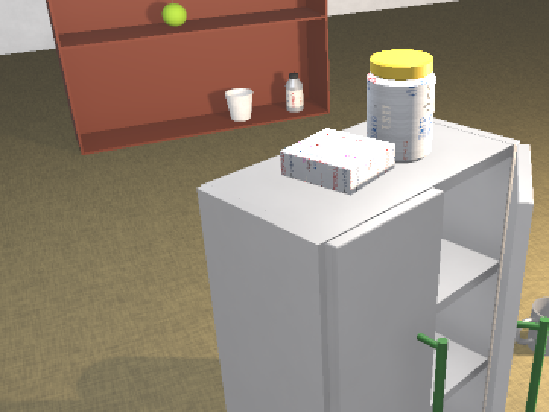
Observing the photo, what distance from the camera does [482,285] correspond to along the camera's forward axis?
850 mm

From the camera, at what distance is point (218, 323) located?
2.501 ft

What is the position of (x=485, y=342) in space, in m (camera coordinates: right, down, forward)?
(0.275, 0.178, 0.877)

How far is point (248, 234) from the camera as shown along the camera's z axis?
0.65 metres

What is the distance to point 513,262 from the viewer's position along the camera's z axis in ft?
2.15

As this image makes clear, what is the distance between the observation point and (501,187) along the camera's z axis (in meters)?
0.78

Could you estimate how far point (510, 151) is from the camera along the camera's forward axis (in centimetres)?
75.3

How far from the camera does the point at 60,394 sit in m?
1.13

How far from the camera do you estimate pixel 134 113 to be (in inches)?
88.17

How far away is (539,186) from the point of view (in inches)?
67.30
